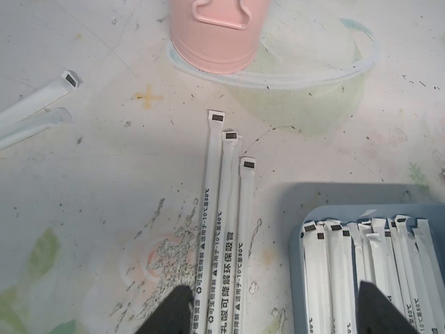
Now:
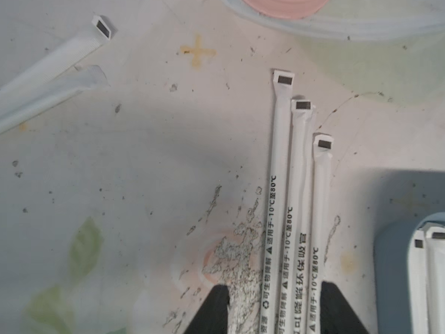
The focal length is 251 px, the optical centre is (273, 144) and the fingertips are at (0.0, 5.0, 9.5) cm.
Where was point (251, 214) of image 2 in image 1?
[189, 219]
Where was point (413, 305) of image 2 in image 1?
[308, 283]
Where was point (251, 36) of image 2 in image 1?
[191, 86]
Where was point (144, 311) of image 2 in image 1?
[93, 304]
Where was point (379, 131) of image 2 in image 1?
[291, 154]
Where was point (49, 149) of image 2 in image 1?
[17, 173]
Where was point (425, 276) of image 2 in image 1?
[326, 260]
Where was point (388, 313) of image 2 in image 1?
[298, 292]
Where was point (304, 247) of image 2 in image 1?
[231, 243]
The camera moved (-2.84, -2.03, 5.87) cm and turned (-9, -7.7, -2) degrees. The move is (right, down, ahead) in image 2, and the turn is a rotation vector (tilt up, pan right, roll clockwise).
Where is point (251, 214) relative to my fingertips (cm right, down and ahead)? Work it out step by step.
Match in image 1: (189, 219)
Lens distortion: small
Corrected for the turn = (189, 219) rotated by (9, 7.7, 2) degrees = (225, 174)
Shift in y = 174 − 214 = -40 px
Pixels from centre = 174 − 144 = 30 px
Depth = (focal length × move down − pixels from centre × move ahead) / shift = (251 × (-2.03) − 30 × 5.87) / (-40) = (-509.53 − 176.1) / (-40) = -685.63 / (-40) = 17.1 cm
Right of the camera ≈ -1.4 cm
Down from the camera ≈ 4.4 cm
From the fingertips = (right, down, depth) − fingertips = (-1.4, 4.4, 17.1) − (0.0, 5.0, 9.5) = (-1.4, -0.6, 7.6) cm
Between the fingers? no
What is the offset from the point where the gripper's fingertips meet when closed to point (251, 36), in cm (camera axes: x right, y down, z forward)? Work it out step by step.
Match in image 1: (191, 86)
Lens distortion: small
Corrected for the turn = (191, 86) rotated by (9, 7.7, 2) degrees = (227, 43)
Shift in x = 227 − 251 = -24 px
Pixels from centre = 227 − 273 = -46 px
Depth = (focal length × move right − pixels from centre × move ahead) / shift = (251 × (-2.84) − (-46) × 5.87) / (-24) = (-712.84 − (-270.02)) / (-24) = -442.82 / (-24) = 18.5 cm
Right of the camera ≈ -1.7 cm
Down from the camera ≈ -7.5 cm
From the fingertips = (right, down, depth) − fingertips = (-1.7, -7.5, 18.5) − (0.0, 5.0, 9.5) = (-1.7, -12.5, 9.0) cm
Between the fingers? no
